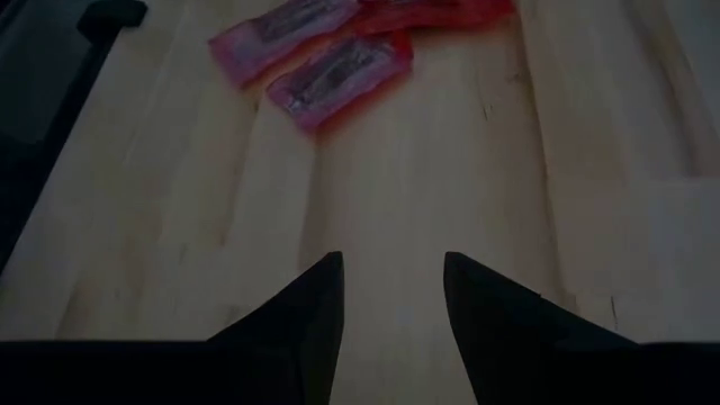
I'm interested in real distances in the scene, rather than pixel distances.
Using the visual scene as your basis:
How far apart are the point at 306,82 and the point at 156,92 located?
0.121 metres

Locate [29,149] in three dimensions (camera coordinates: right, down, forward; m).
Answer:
(-0.250, -0.042, 0.271)

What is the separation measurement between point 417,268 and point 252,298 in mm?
92

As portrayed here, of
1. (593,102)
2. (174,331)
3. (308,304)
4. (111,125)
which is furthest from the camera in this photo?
(111,125)

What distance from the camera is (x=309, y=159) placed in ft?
0.762

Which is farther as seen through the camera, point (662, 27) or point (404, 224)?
point (662, 27)

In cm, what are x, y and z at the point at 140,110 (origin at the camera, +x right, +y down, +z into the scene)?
(-16.7, -7.1, 27.2)

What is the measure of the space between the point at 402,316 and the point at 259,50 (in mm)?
219

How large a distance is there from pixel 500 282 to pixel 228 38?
0.287 meters

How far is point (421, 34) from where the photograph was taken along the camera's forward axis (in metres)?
0.264

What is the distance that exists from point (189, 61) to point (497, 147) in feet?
0.793

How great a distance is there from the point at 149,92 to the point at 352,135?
16.9cm

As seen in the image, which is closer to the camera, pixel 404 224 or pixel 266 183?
pixel 404 224

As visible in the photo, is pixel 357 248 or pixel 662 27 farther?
pixel 662 27

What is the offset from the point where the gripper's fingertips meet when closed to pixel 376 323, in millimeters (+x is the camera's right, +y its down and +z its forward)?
(-4, 42, 76)

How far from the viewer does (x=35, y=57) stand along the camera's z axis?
317 mm

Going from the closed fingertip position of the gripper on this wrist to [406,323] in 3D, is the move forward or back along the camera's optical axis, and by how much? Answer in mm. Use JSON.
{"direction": "forward", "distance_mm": 74}

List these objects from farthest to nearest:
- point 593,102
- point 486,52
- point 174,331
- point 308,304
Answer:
1. point 486,52
2. point 593,102
3. point 174,331
4. point 308,304

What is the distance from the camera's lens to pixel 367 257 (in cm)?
20.1

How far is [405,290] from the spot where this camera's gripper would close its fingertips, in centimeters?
8.6

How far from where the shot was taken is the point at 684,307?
6.63 inches

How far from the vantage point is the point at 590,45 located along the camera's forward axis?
0.783 feet

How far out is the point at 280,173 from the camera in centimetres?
23.1

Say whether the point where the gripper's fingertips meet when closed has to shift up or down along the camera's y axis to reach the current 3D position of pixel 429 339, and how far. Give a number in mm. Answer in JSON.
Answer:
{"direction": "down", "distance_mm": 47}

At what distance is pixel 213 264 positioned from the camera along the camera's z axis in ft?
0.693

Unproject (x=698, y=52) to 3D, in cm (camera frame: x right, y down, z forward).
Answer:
(20.7, -9.5, 22.4)

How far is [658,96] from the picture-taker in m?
0.216
